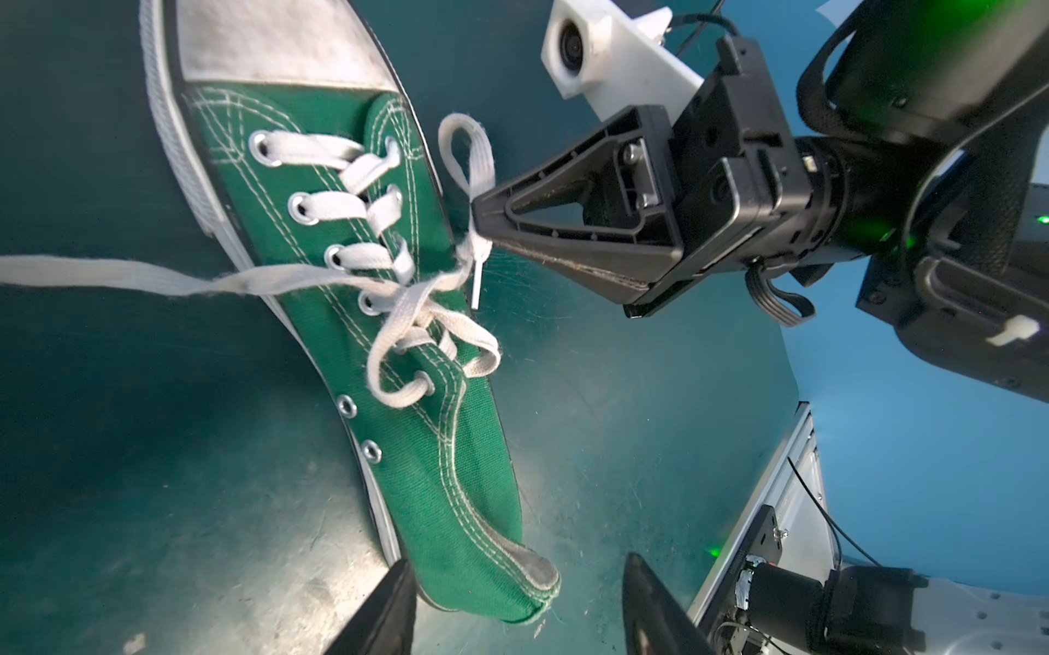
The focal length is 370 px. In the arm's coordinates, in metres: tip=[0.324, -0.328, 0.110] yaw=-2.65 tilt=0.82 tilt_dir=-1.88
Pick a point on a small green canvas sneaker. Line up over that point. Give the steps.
Small green canvas sneaker: at (289, 130)
Spot straight below the gripper: (426, 508)
Error right in the image ≈ -0.046 m
Error up in the image ≈ 0.119 m
Image right, in the arm's axes = (cos(yaw), sin(yaw)) = (cos(-2.65), sin(-2.65)) = (-0.882, -0.472)
Image up, in the arm's axes = (-sin(yaw), cos(yaw)) = (0.472, -0.882)
Move = error right · image right + error up · image up = -0.046 · (-0.882, -0.472) + 0.119 · (0.472, -0.882) = (0.097, -0.083) m
Target = tip + move = (0.324, -0.328) + (0.097, -0.083) = (0.421, -0.411) m
Distance to move = √(0.097² + (-0.083)²) = 0.128 m
Lined up before moving (within 0.02 m)? 0.128 ≥ 0.02, so no
